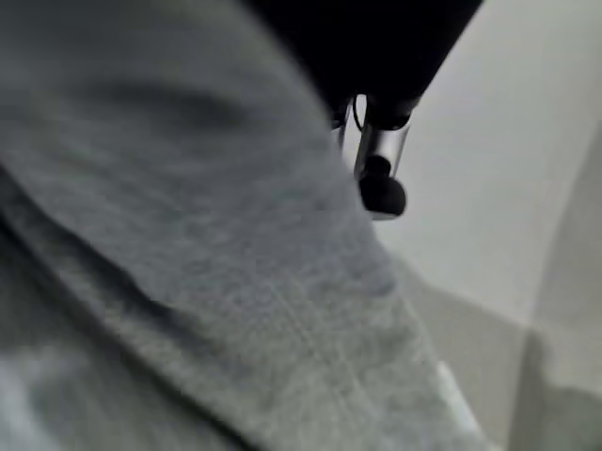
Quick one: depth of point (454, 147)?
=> 6.2 inches
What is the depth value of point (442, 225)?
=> 6.0 inches
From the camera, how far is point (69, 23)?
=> 2.2 inches
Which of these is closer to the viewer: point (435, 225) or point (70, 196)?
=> Point (70, 196)
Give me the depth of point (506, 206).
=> 6.2 inches
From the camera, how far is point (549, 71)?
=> 6.5 inches
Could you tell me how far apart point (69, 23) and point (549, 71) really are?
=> 8.9 inches
